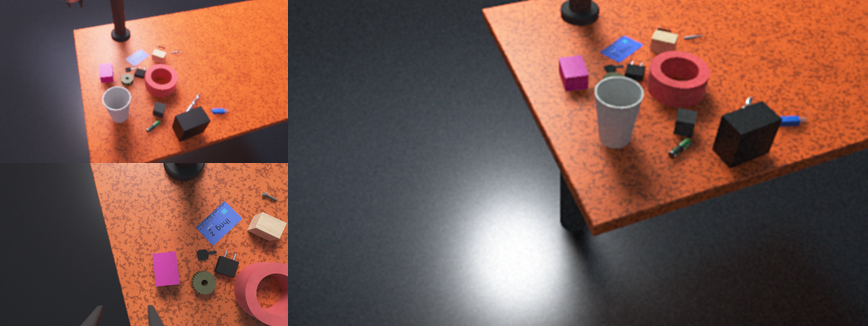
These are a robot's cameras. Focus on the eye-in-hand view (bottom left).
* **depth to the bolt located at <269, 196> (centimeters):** 39
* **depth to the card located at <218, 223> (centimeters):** 40
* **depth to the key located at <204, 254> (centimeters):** 39
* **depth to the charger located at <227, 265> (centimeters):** 38
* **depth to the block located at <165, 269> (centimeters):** 36
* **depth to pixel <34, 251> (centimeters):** 123
